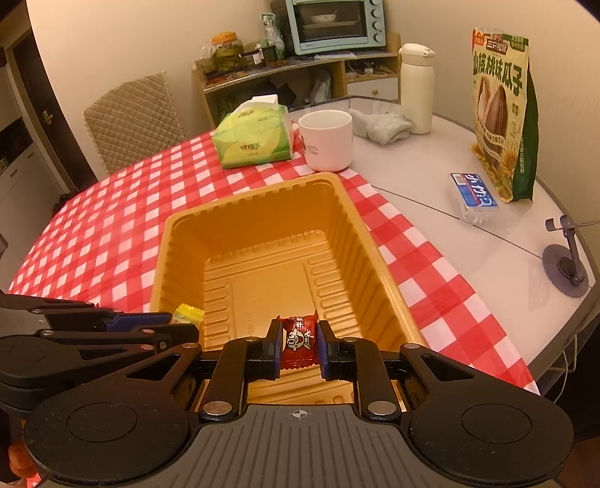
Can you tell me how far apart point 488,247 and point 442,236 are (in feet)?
0.217

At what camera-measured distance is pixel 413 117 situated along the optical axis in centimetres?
47.7

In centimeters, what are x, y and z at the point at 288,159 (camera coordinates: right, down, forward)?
(-2.0, -18.0, 48.3)

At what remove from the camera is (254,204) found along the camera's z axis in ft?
1.068

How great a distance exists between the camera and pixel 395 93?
113.0cm

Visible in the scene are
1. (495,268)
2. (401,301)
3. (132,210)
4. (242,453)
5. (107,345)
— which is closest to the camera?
(242,453)

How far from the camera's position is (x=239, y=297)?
1.004ft

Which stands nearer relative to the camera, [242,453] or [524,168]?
[242,453]

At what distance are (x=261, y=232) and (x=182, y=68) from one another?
1.249m

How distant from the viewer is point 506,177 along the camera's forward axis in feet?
1.080

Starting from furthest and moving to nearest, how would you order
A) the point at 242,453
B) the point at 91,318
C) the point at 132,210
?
the point at 132,210 > the point at 91,318 > the point at 242,453

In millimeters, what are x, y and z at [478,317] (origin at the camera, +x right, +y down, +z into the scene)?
(177, 57, 234)

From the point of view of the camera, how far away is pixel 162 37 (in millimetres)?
894

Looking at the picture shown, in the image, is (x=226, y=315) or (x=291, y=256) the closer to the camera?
(x=226, y=315)

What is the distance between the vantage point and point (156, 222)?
0.433 m

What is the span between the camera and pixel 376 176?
419 mm

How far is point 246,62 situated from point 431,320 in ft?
3.866

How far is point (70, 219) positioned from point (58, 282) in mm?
246

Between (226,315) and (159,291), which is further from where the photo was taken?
(226,315)

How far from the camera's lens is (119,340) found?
0.120 m

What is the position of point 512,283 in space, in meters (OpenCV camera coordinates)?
(0.252, 0.029, 0.260)

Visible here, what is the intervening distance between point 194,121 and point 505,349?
60.46 inches

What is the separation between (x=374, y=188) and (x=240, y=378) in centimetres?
38.2
